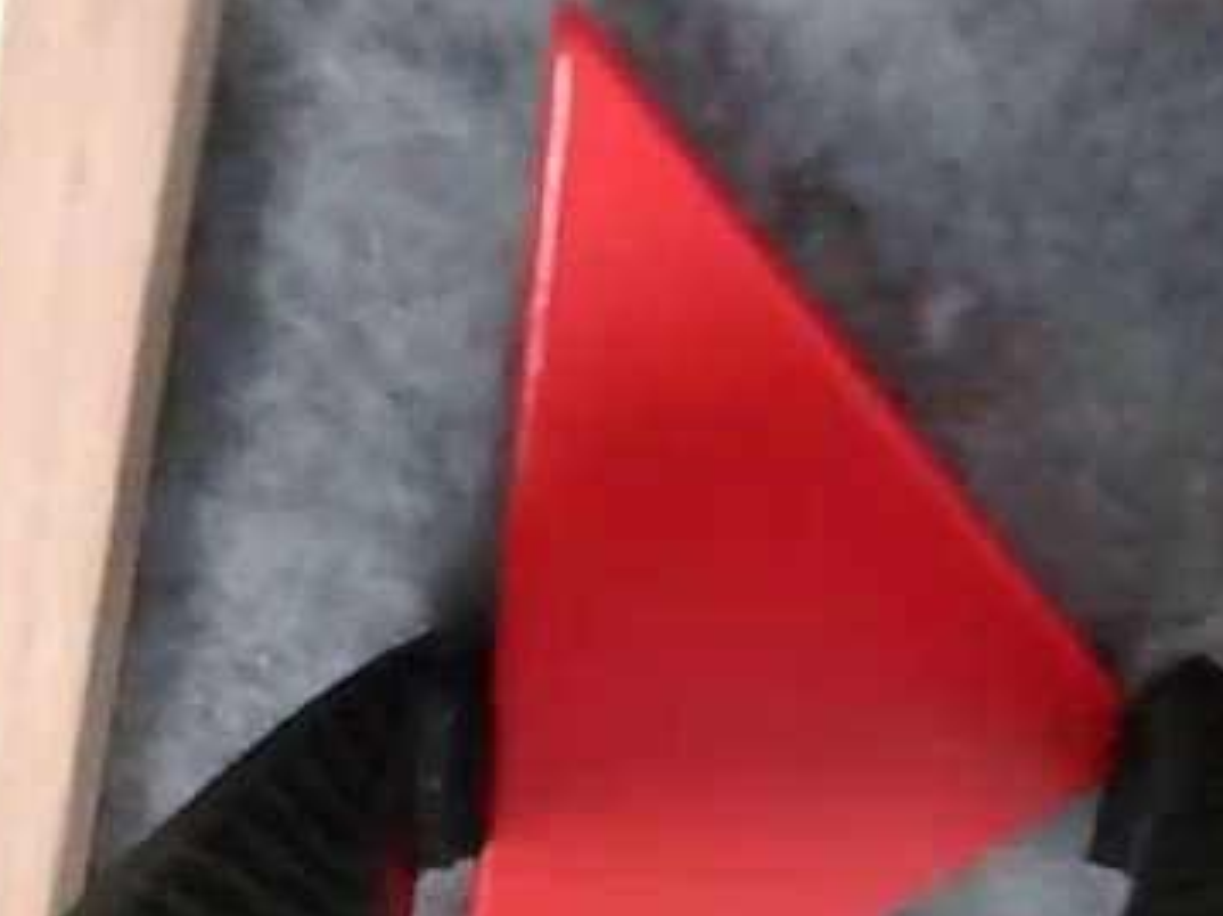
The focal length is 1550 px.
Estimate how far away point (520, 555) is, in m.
0.107
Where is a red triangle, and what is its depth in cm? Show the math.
Position in the image: (790, 688)
Opposite edges: (503, 585), (1072, 633)
Size in the image = √((1072 − 503)² + (633 − 585)²) = 571 px
Real size ≈ 4.2 cm
Distance = focal length × real size / size in the image = 1550 × 4.2 / 571 = 11.4 cm
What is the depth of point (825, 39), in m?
0.101
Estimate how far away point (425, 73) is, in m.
0.103
